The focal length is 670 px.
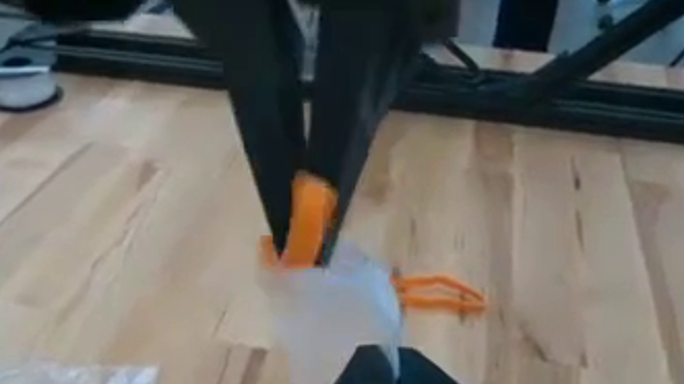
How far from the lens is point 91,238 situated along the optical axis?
454 millimetres

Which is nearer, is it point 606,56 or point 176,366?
point 176,366

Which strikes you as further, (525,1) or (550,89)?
(525,1)

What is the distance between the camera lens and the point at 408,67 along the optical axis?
18.5cm

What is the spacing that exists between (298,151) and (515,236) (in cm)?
34.3

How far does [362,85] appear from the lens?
0.500ft

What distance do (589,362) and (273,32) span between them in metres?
0.30

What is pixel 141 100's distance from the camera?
2.097ft

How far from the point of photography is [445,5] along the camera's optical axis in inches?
6.72

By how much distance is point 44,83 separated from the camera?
0.62 meters

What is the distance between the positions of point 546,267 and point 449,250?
2.54 inches

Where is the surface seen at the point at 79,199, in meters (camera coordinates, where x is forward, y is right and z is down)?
(0.496, -0.195, 0.006)

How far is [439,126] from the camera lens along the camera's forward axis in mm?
609

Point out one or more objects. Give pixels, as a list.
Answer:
- orange rubber band [313,217]

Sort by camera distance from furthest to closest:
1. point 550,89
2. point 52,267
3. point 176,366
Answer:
point 550,89, point 52,267, point 176,366

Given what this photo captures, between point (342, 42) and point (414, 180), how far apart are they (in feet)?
1.25

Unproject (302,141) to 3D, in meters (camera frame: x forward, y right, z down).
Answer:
(0.162, -0.009, -0.012)

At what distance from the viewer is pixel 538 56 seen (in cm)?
73.7
